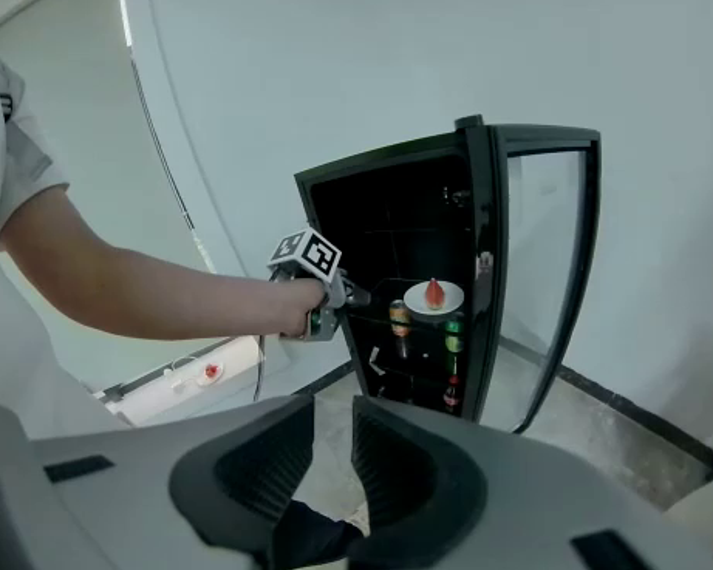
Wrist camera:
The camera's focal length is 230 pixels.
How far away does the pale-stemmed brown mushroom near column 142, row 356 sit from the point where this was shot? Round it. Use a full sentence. I can't find the pale-stemmed brown mushroom in this picture.
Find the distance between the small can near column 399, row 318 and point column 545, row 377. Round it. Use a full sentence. In the real scene, the small can near column 399, row 318 and point column 545, row 377 are separated by 21 inches, point to point.
